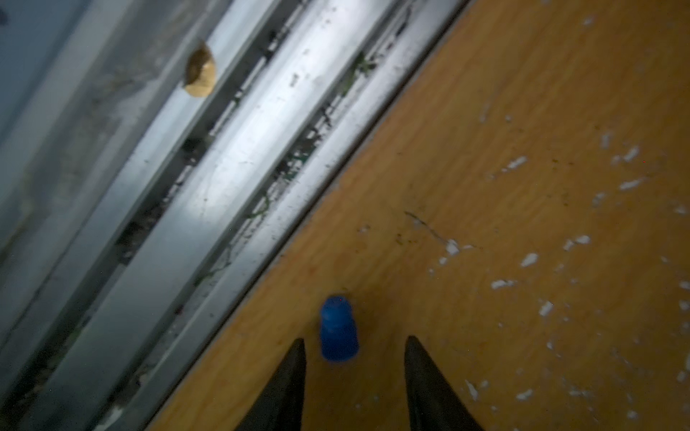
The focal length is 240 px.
The blue stopper — how far ahead of the fingertips along the approach axis (cm)? Just the number. -> 0.7
how far left-right is the blue stopper relative to the hand
Use cm. -> left by 0.5
